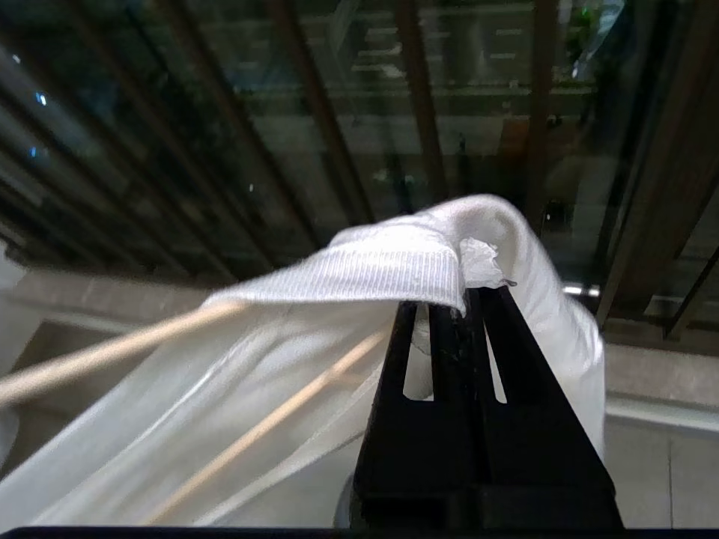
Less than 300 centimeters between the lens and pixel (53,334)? yes
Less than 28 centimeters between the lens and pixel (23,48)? no
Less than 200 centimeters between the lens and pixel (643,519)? yes
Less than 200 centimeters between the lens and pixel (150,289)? yes
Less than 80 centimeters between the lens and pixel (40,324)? no
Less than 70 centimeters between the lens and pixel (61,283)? no
